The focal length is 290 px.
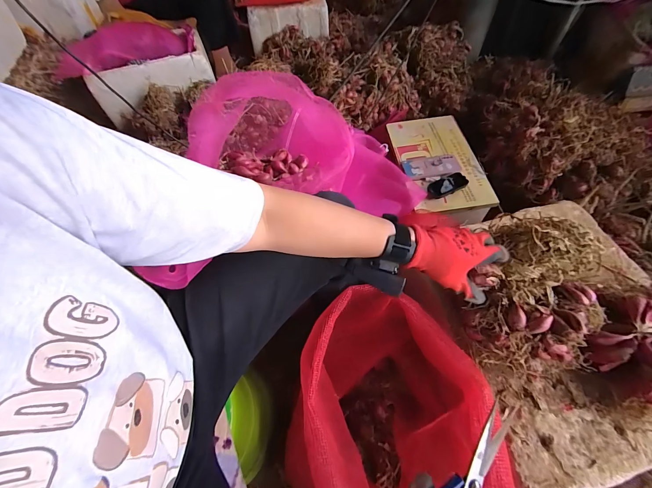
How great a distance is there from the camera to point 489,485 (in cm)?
35.4

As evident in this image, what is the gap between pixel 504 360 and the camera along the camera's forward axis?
45.6cm

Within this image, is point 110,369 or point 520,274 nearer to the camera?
point 110,369

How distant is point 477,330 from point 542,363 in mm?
108

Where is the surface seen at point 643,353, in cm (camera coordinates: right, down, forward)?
(45.6, 15.7, 42.0)

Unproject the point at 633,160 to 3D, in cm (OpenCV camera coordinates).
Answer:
(92.8, -25.3, 88.3)

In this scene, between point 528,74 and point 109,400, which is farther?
point 528,74

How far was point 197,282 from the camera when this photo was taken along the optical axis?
16.53 inches

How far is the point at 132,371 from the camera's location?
24.7cm

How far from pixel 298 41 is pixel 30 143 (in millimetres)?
1561

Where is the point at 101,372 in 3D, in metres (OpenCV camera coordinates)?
(-0.167, 0.096, 0.218)

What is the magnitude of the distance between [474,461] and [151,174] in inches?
15.08

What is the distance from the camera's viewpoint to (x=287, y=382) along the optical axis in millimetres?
815

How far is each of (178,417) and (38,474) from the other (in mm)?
128

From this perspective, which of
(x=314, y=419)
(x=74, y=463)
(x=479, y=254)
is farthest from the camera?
(x=314, y=419)

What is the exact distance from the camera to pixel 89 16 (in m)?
1.78

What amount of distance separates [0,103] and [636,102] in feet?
6.07

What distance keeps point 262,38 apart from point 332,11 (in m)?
0.64

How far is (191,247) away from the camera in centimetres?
27.7

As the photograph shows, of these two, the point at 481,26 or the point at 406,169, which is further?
the point at 481,26

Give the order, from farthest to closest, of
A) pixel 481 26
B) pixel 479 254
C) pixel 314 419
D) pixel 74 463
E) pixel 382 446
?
pixel 481 26 > pixel 382 446 > pixel 314 419 > pixel 479 254 > pixel 74 463

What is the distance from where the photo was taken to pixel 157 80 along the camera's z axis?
3.978ft

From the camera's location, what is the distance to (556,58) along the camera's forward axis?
1.29 metres
